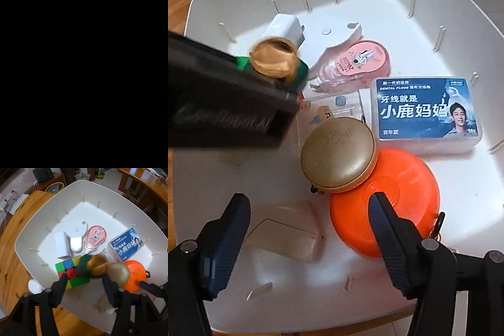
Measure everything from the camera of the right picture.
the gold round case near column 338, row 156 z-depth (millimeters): 145
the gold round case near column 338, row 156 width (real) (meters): 0.049
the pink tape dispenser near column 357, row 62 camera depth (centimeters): 21.3
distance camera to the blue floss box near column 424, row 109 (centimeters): 16.5
